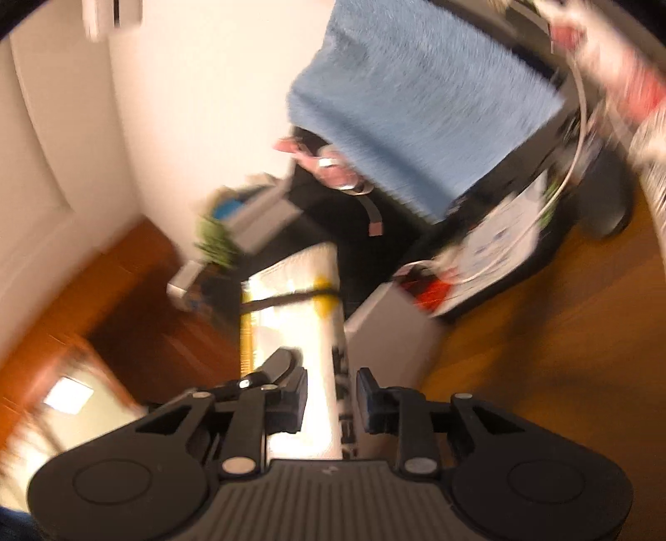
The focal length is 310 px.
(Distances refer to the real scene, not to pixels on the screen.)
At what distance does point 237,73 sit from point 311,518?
3.323ft

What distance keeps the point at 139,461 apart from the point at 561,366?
22.9 centimetres

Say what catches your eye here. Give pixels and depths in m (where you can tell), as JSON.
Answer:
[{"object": "white box", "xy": [387, 333], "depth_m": 0.408}, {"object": "band", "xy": [287, 299]}]

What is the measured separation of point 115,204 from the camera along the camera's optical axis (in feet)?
5.61

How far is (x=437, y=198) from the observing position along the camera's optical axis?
1.534ft

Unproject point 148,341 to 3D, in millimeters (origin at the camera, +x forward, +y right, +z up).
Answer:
(2217, -1502, -312)

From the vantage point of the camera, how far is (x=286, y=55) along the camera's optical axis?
583 millimetres

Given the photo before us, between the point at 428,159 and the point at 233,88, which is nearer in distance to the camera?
the point at 428,159

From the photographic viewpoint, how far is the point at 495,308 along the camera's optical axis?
0.34m

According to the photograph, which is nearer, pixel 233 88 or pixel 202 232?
pixel 202 232

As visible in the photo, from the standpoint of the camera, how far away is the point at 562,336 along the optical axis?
18.4 cm

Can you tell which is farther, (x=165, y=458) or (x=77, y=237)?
(x=77, y=237)

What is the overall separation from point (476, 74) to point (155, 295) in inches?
99.13

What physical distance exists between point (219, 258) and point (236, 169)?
1.666ft

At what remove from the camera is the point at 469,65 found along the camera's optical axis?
29.8 centimetres

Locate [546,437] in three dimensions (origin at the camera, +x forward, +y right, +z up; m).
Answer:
(0.056, 0.052, -0.033)

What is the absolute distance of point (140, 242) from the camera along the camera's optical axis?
1.92 m

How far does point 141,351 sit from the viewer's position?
7.116ft
